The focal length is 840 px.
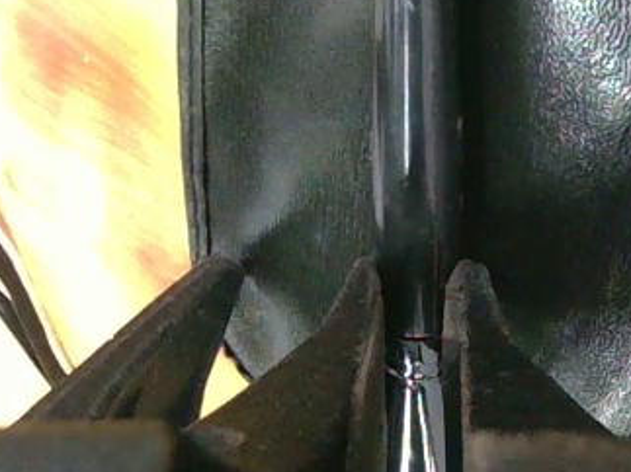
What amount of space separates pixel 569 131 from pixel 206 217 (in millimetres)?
99

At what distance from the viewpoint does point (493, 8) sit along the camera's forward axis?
0.117 metres

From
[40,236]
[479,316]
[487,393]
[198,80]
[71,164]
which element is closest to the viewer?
[487,393]

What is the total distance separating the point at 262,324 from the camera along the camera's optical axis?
0.652 ft

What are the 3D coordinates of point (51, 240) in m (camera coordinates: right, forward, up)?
(-0.074, 0.260, -0.001)

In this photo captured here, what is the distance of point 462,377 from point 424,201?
4.3 cm

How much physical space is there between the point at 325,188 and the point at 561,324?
2.04 inches

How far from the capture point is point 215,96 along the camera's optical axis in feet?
0.570

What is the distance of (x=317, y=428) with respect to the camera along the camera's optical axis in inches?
3.10

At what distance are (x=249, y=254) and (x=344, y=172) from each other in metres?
0.043

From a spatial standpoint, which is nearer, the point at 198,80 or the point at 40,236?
the point at 198,80

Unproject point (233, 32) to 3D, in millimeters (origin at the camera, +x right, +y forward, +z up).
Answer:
(-15, 161, 39)

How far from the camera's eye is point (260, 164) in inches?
6.80

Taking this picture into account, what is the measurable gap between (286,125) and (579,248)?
0.063 metres

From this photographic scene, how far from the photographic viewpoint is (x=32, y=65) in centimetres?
22.1

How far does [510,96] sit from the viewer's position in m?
0.121

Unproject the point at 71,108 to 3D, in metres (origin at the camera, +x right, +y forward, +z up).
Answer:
(-0.059, 0.218, 0.032)

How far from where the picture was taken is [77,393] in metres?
0.160

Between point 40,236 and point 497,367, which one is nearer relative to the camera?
point 497,367

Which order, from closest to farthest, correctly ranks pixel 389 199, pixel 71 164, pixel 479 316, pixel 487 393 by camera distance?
pixel 487 393 < pixel 479 316 < pixel 389 199 < pixel 71 164

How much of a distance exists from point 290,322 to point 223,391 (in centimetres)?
4.4

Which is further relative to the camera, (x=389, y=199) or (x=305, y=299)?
(x=305, y=299)

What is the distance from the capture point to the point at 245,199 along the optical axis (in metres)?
0.182
